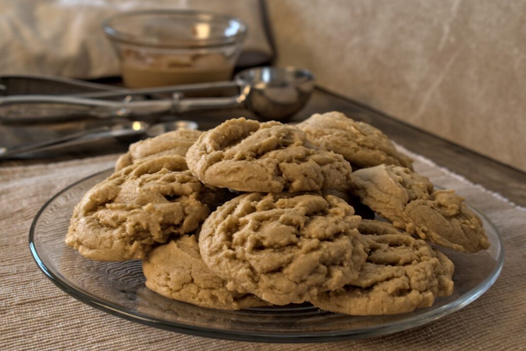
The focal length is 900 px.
Input: please estimate depth for the clear glass plate at x=228, y=325
Output: 353 mm
Input: How far from the camera would you say the surface at x=283, y=244 is?
Output: 362 mm
Input: How far does the surface at x=360, y=180 lie from the point of view of this shot?
Output: 421 mm
